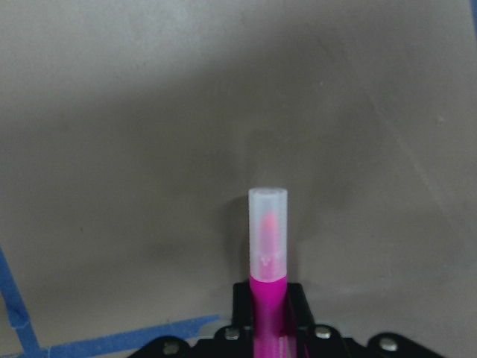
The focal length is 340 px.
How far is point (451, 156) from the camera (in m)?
0.138
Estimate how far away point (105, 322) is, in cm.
17.0
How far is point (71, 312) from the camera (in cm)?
17.1
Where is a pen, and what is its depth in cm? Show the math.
Pixel: (267, 201)
Edge pixels: (250, 272), (286, 272)
Size in pixels = 286 - 250 = 36 px
True size ≈ 1.5 cm
Distance from the camera = focal length * true size / size in pixels = 340 * 1.5 / 36 = 14.2 cm
